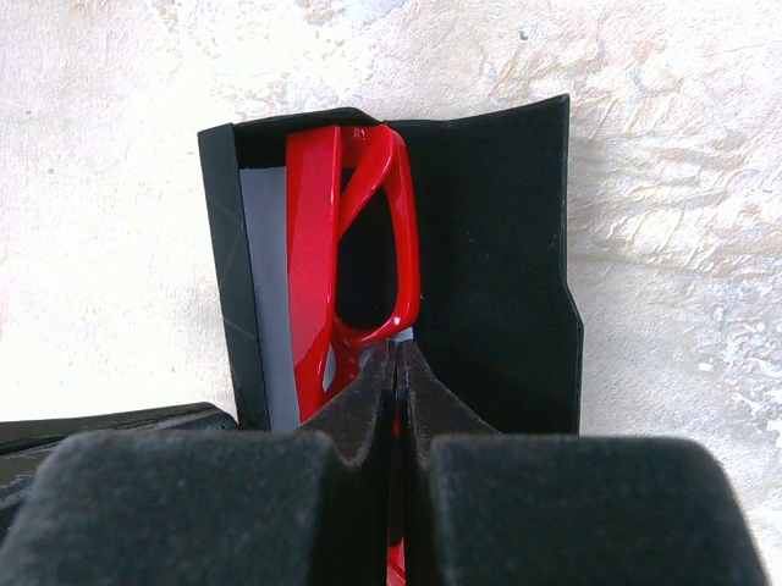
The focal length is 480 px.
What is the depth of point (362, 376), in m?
0.111
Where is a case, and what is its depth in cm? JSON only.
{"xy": [501, 267], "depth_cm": 13.5}
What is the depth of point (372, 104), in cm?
14.9
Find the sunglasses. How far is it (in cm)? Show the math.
Location: (317, 244)
Endpoints: (287, 275), (419, 270)
Span in the image = √((419 − 287)² + (275 − 270)²) = 132 px
Real span ≈ 3.7 cm
Depth = focal length × real span ÷ span in the image = 480 × 3.7 ÷ 132 = 13.5 cm
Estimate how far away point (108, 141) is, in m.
0.177
